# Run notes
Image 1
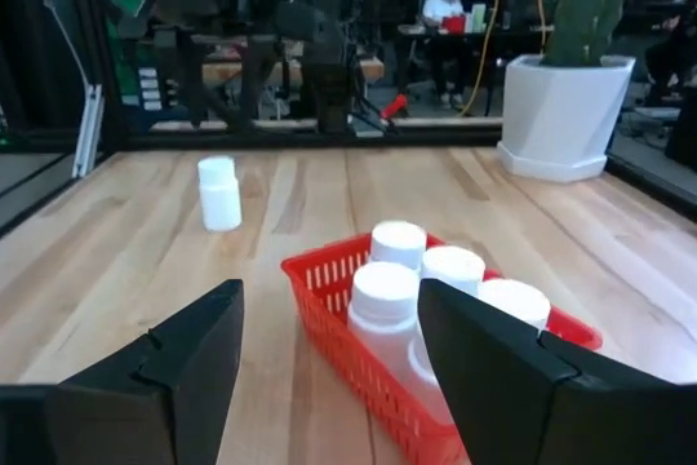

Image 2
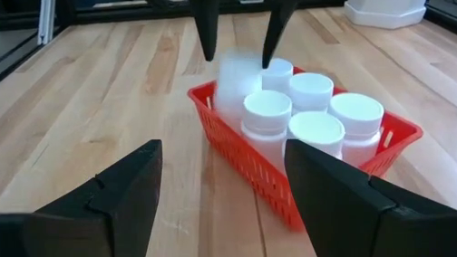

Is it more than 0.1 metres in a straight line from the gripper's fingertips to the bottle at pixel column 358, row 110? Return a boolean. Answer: true
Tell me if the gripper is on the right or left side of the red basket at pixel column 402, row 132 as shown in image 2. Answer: left
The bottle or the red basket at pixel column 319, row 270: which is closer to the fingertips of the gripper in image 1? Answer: the red basket
